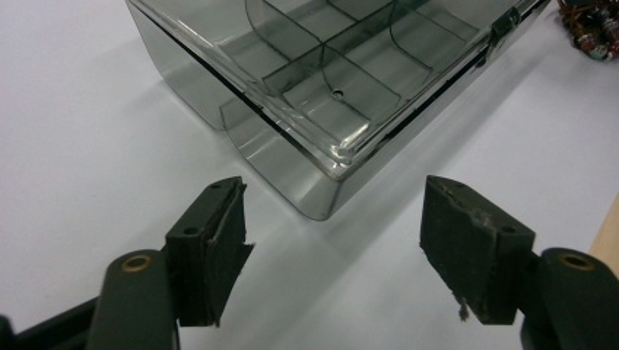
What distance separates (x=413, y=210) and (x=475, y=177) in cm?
3.9

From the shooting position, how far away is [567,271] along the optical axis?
5.8 cm

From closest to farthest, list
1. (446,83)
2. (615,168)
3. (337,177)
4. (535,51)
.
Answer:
(337,177), (446,83), (615,168), (535,51)

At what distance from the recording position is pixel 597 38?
21.2cm

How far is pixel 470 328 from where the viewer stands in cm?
11.8

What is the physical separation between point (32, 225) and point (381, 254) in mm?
138

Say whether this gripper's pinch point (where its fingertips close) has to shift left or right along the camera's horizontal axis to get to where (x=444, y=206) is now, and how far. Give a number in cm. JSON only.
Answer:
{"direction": "right", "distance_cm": 2.3}

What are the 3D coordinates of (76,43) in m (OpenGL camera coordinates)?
(-0.131, 0.074, -0.176)

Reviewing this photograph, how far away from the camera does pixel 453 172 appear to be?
6.05 inches

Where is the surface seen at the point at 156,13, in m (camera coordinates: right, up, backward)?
(-0.060, 0.064, -0.124)

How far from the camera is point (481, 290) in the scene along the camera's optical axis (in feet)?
0.224

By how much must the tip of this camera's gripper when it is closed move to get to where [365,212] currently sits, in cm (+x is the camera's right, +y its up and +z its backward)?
(1.5, -0.9, -2.5)

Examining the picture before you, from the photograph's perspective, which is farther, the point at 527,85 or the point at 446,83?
the point at 527,85

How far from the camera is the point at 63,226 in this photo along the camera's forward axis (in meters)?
0.124

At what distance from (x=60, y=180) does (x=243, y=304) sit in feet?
0.311

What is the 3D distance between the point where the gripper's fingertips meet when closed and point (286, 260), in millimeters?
34

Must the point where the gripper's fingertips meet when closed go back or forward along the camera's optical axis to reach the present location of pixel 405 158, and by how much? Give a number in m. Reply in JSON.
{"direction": "forward", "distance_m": 0.042}

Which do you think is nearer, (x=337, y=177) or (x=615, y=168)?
(x=337, y=177)

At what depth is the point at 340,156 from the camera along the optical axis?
9.4cm

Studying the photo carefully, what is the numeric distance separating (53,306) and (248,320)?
68 millimetres

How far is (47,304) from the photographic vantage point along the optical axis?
109 millimetres

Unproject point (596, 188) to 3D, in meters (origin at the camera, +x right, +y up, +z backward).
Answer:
(0.142, -0.007, -0.156)

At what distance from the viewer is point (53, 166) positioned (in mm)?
136

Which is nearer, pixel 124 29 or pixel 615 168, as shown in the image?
pixel 615 168

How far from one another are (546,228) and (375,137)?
0.339ft

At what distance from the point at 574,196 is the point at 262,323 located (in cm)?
15.7

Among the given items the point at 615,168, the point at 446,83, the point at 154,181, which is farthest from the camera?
the point at 615,168
